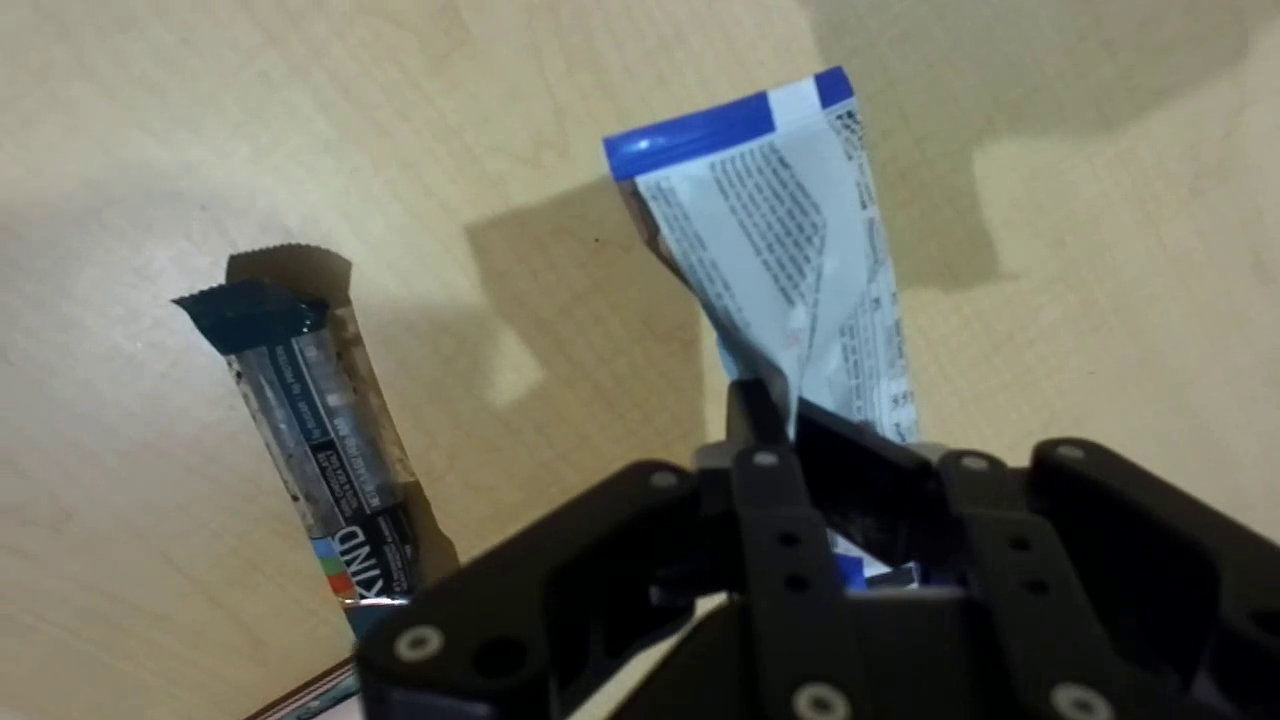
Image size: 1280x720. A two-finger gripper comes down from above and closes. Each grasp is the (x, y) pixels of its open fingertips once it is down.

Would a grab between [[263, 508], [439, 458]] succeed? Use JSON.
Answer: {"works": true}

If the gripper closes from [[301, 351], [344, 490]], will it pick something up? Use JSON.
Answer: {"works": false, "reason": "too_narrow"}

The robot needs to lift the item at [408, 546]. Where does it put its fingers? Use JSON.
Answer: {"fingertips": [[263, 460], [404, 425]]}

